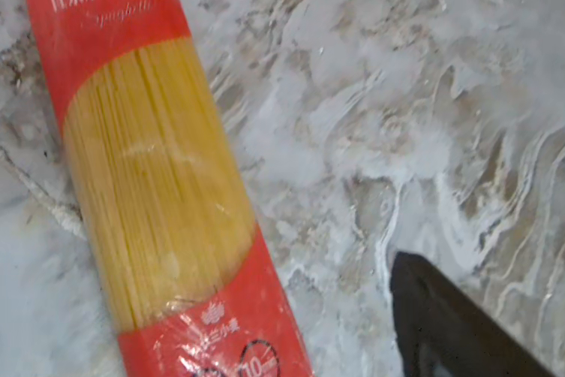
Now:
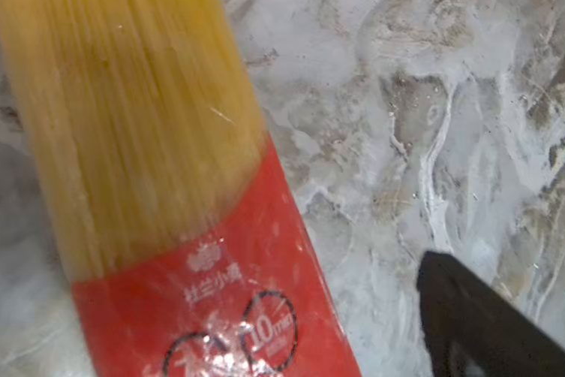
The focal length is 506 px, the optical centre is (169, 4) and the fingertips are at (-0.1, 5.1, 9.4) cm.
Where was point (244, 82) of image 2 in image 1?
[239, 184]
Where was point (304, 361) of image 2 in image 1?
out of view
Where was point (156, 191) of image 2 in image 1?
[179, 265]
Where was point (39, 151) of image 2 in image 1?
[96, 236]
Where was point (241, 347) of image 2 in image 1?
out of view
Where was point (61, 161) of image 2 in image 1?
[113, 243]
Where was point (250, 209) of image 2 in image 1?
[244, 279]
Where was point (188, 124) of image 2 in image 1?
[200, 216]
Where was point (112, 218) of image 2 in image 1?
[148, 285]
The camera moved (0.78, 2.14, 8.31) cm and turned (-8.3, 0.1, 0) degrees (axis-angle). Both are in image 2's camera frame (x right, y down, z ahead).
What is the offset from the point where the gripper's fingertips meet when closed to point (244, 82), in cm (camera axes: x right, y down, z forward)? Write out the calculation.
Match in image 1: (239, 184)
Lens distortion: small, but non-square pixels can throw off triangulation
Depth ≈ 18.1 cm
Right of the camera ≈ 2.7 cm
Down from the camera ≈ 2.6 cm
From the fingertips = (right, down, depth) - fingertips = (2.7, 2.6, 18.1) - (-0.1, 5.1, 9.4) = (2.8, -2.5, 8.7) cm
Would closing now pinch that exact spot? no
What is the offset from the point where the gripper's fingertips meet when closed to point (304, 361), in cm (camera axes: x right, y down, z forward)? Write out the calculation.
Match in image 1: out of view, so can't triangulate
Depth ≈ 15.8 cm
Right of the camera ≈ 4.2 cm
Down from the camera ≈ 10.4 cm
From the fingertips = (right, down, depth) - fingertips = (4.2, 10.4, 15.8) - (-0.1, 5.1, 9.4) = (4.3, 5.3, 6.4) cm
Would closing now pinch that exact spot? no
